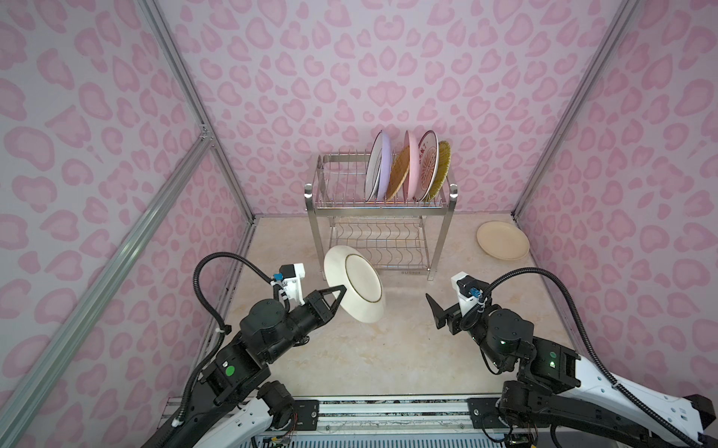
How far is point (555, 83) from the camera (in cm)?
86.0
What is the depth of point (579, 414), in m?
0.568
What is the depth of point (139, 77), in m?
0.686
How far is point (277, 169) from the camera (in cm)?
108.7
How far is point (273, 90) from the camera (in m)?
0.871
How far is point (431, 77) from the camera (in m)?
0.856
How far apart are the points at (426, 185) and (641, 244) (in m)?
0.569
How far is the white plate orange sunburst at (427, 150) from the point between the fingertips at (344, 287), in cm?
47.6
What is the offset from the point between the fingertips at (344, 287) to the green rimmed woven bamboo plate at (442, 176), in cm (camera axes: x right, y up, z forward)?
24.6, 27.3, 9.4
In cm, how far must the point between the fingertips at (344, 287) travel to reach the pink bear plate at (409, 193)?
30.4
